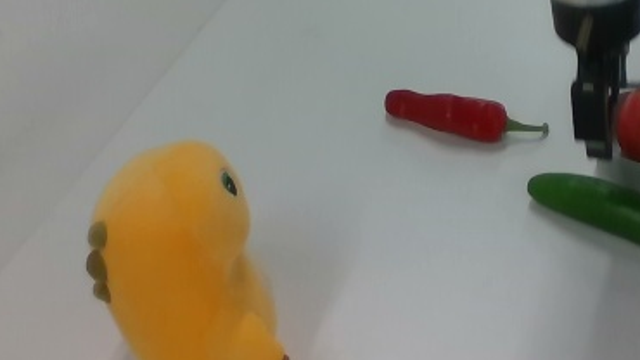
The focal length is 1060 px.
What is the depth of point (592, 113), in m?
0.85
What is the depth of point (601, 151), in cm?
90.0
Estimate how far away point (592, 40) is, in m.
0.84
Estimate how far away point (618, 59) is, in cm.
87.6
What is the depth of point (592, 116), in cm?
85.4
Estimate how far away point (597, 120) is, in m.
0.85
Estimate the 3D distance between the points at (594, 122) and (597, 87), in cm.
3.2
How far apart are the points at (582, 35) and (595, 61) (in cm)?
2.8
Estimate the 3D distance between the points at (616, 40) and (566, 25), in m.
0.04
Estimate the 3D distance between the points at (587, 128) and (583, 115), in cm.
2.7
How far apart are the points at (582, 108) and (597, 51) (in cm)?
4.8
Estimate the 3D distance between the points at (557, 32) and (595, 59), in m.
0.04
